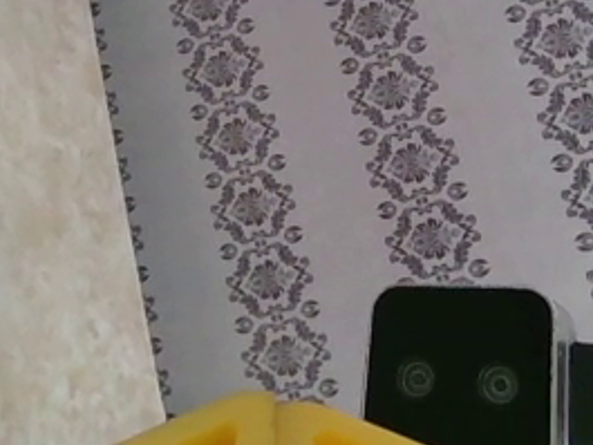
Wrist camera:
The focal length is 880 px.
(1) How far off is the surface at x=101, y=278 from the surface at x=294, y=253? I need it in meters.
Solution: Approx. 0.168 meters
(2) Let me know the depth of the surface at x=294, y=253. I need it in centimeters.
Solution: Approx. 70.2 centimeters
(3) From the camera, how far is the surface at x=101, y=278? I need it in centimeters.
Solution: Approx. 59.5 centimeters
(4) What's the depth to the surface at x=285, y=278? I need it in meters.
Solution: Approx. 0.702 meters
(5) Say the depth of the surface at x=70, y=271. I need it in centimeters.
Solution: Approx. 55.8 centimeters
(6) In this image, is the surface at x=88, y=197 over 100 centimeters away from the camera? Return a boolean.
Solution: False
